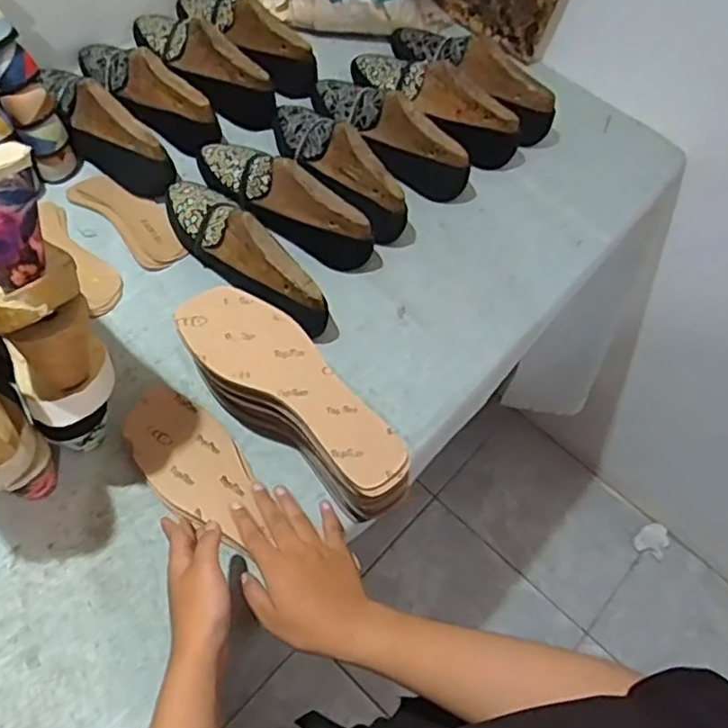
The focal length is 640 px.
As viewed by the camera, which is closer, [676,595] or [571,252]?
[571,252]

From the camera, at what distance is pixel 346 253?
76.6cm

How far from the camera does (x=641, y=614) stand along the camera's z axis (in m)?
1.366

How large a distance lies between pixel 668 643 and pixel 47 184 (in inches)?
54.41

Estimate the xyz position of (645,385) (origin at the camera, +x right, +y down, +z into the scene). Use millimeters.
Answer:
(509, 41, 1245)

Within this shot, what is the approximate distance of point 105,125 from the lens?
0.735 metres

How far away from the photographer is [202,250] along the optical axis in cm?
70.8

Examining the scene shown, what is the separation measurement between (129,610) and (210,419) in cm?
18.8

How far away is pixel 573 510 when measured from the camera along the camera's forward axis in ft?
4.784

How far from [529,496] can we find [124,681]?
3.569ft

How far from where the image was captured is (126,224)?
74.1 cm

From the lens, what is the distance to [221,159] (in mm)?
763

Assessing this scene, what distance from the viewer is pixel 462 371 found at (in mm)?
718

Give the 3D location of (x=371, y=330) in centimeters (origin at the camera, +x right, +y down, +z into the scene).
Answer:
(0.5, -3.7, 72.6)

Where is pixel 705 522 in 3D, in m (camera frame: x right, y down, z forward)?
(0.625, 0.295, 1.263)

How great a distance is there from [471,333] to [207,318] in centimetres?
31.4

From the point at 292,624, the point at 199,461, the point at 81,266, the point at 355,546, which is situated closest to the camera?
the point at 292,624

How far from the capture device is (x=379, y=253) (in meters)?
0.794

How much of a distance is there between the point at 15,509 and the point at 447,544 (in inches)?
40.14

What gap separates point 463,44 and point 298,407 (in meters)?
0.590

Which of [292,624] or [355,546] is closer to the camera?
[292,624]

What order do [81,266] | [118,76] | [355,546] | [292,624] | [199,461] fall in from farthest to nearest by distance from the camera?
1. [355,546]
2. [118,76]
3. [81,266]
4. [199,461]
5. [292,624]
